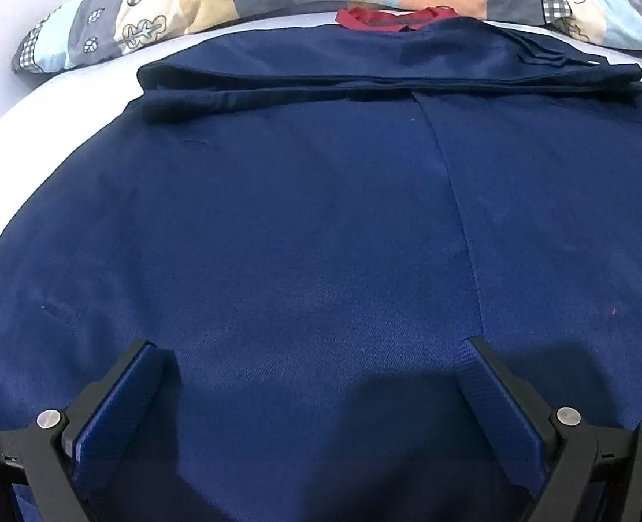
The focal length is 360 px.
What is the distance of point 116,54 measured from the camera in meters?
0.596

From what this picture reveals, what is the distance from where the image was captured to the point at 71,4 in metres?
0.549

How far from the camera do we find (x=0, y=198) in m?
0.294

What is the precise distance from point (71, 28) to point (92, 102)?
0.371 m

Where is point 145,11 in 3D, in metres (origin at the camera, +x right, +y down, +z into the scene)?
(-0.356, -0.507, 0.547)

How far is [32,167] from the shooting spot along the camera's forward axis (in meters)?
0.329

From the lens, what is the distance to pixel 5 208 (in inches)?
10.90

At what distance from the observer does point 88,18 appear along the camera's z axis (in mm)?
546

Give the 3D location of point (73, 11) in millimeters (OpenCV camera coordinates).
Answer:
(-578, -575, 544)

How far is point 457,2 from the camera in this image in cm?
50.1

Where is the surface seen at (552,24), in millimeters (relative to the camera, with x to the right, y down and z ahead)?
(478, -461, 498)

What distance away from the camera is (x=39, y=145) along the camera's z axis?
1.221 ft

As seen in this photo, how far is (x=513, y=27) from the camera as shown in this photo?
491 millimetres
